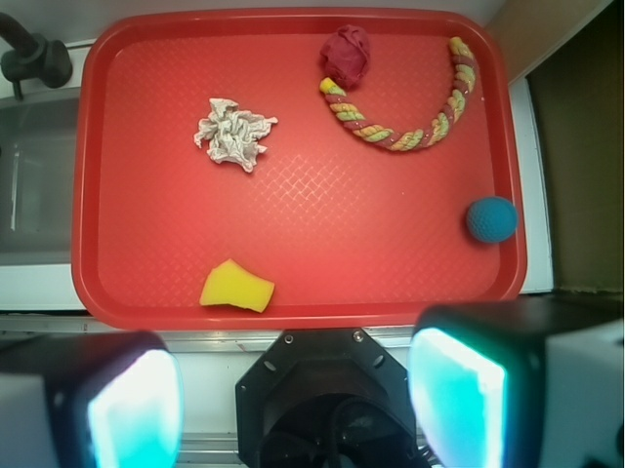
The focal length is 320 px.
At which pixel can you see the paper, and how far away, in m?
[232, 133], 0.283 m

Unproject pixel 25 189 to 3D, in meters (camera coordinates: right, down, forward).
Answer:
(-0.261, -0.047, 0.290)

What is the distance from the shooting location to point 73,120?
298mm

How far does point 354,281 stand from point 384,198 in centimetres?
8.2

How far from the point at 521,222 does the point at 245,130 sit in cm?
26.6

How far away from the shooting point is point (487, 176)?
30.4cm

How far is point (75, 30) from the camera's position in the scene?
299 mm

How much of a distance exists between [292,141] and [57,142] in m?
0.23

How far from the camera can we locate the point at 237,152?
282mm

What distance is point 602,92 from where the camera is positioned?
23.6cm

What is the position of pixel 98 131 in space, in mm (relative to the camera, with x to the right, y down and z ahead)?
(-187, -102, 293)

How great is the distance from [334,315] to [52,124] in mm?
326

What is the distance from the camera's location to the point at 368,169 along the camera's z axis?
30.0cm

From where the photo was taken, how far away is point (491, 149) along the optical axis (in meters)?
0.31

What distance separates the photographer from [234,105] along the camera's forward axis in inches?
11.04
